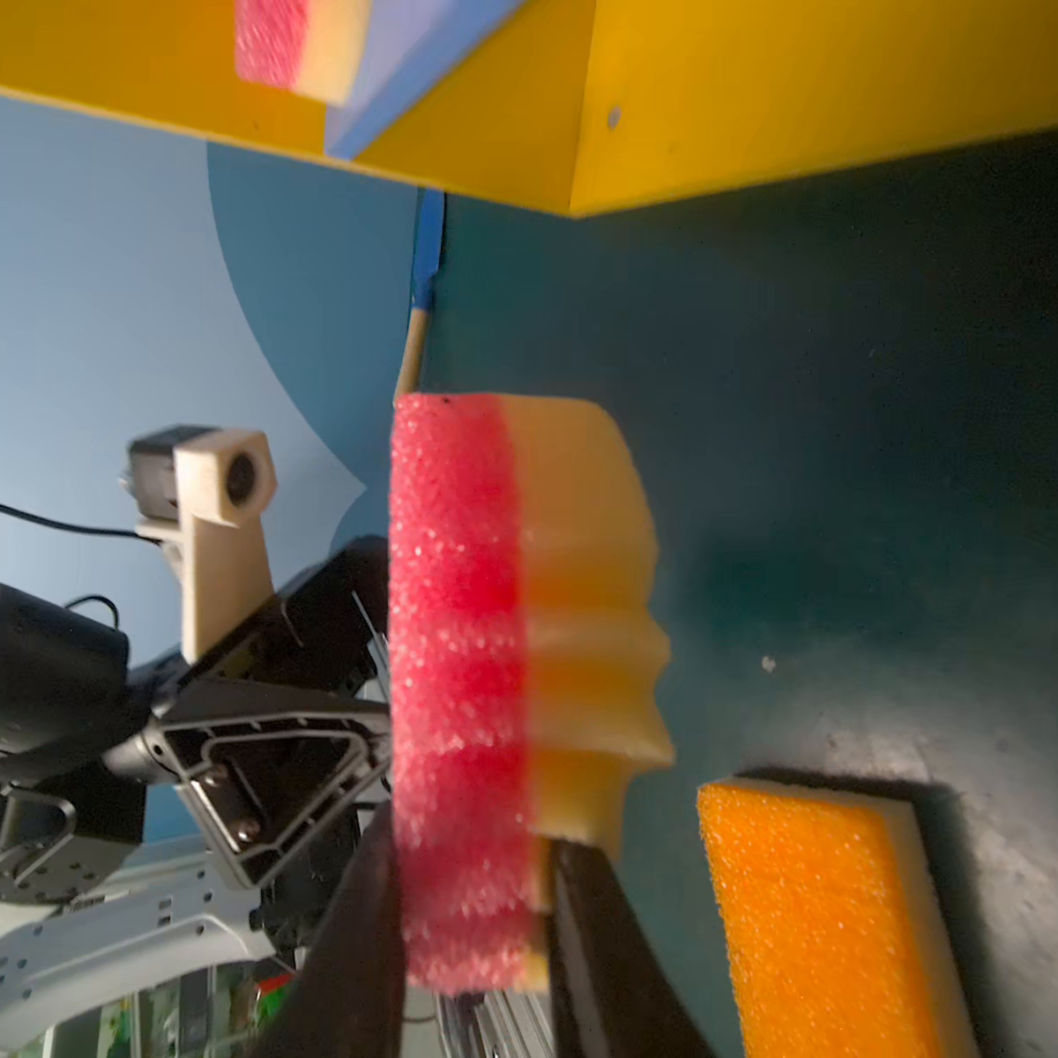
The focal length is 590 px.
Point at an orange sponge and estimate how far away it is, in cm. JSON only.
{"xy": [843, 975], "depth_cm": 17.1}
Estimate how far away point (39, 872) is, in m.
0.28
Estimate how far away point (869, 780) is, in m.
0.19
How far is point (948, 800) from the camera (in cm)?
16.6
